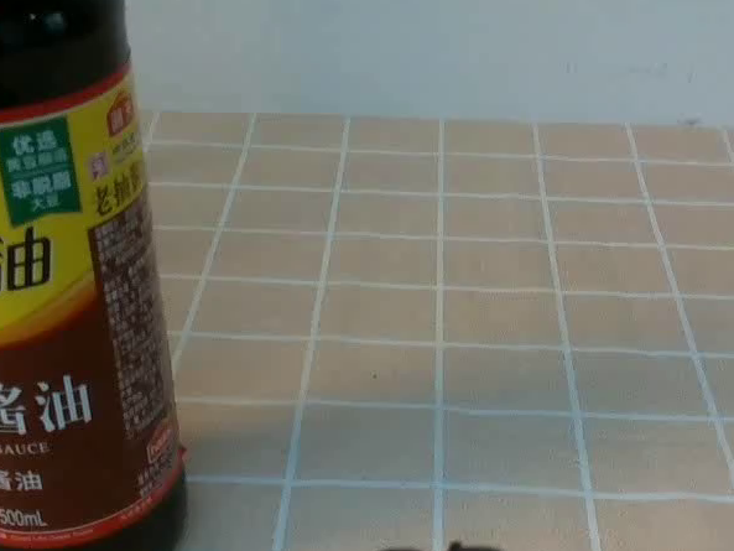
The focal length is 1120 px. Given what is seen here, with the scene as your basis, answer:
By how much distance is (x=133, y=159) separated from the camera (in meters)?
0.274

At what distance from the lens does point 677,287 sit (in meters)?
0.491

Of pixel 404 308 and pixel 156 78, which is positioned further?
pixel 156 78

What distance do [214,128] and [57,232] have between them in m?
0.349

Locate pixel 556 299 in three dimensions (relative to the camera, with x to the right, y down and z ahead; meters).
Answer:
(0.081, 0.010, 0.480)

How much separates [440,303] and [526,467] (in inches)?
4.08

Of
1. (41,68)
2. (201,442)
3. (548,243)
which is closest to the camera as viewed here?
(41,68)

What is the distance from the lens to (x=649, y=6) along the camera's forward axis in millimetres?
588

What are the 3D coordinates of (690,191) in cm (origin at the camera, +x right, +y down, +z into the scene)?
(16.3, -4.2, 56.6)

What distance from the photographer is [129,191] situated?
0.902 ft

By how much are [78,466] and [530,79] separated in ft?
1.275

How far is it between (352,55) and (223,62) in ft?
0.227

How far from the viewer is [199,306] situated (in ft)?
1.533

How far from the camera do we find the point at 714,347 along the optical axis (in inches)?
17.90

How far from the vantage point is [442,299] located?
0.479 metres

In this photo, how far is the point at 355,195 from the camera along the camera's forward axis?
1.801 feet

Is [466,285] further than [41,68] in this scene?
Yes

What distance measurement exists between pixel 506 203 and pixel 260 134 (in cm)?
14.1

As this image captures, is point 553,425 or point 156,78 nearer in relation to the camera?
point 553,425

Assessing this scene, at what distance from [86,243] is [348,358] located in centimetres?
18.8

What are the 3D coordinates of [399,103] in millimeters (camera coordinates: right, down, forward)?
(18, -95, 623)

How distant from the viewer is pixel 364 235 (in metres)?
0.519

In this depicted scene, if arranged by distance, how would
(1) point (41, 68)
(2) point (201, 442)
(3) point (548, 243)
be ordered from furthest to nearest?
1. (3) point (548, 243)
2. (2) point (201, 442)
3. (1) point (41, 68)
